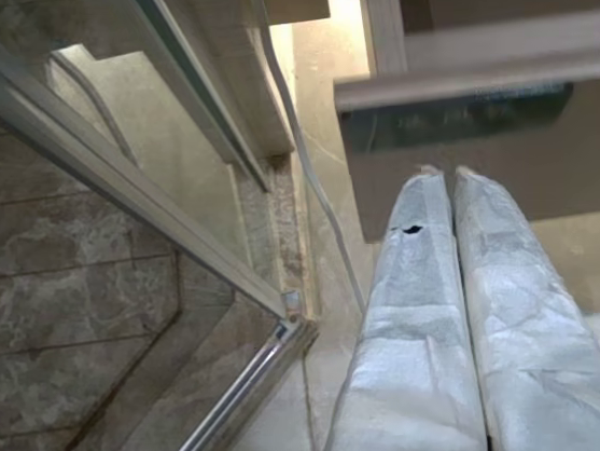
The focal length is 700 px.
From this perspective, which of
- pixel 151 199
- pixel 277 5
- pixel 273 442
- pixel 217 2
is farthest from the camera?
pixel 273 442

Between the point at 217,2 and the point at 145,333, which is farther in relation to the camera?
the point at 145,333

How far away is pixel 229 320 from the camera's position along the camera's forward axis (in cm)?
68.3

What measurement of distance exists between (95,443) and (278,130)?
338 mm

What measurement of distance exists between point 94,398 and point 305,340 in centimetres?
20.5

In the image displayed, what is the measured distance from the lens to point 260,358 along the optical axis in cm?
66.3

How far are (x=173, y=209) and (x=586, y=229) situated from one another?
0.508 m

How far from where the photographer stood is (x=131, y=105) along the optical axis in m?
0.333

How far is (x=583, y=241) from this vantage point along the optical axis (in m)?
0.706

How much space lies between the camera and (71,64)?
0.271 m

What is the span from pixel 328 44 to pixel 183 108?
395 mm

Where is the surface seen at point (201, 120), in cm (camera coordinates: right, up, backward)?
(-6.7, 7.1, -48.7)

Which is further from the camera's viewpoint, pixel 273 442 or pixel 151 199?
pixel 273 442

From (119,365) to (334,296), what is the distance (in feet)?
0.715

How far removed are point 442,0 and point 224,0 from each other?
6.27 inches

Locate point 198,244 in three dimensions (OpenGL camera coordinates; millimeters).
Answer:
(-55, -11, -384)

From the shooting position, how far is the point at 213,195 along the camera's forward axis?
48.1cm

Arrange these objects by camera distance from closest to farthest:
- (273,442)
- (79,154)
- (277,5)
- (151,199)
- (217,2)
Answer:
(79,154) → (151,199) → (217,2) → (277,5) → (273,442)

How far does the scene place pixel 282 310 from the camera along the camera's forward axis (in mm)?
659

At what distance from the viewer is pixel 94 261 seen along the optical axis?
732 millimetres

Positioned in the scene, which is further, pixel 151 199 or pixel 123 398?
pixel 123 398

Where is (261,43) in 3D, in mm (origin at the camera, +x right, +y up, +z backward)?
(-31, 140, -550)

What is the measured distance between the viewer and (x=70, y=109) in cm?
25.3
